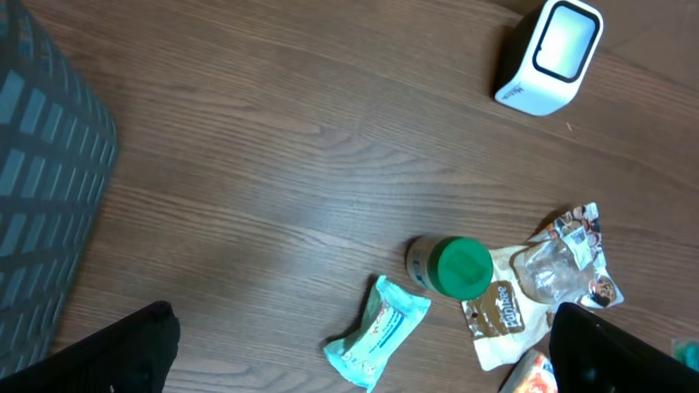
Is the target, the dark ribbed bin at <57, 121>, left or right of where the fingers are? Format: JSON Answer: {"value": "left"}
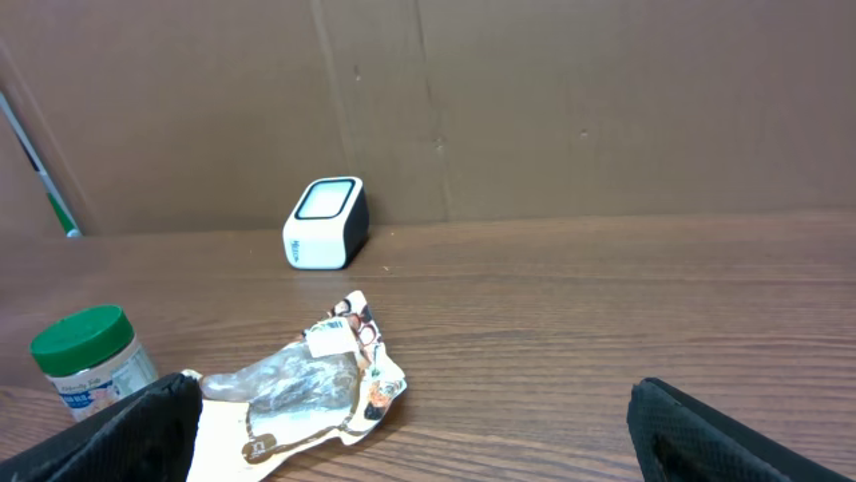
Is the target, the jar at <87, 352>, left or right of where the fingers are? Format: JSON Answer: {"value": "left"}
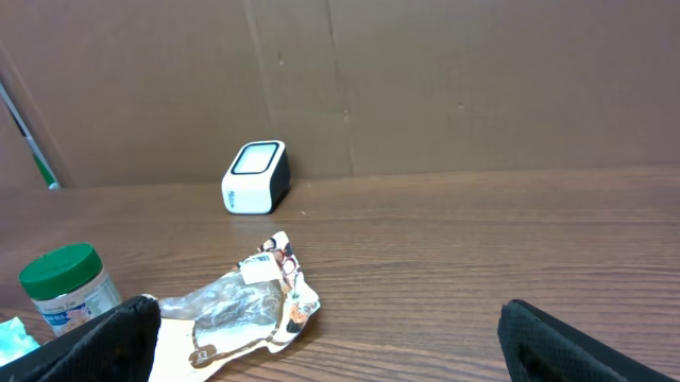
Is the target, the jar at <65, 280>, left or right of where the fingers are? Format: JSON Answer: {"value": "left"}
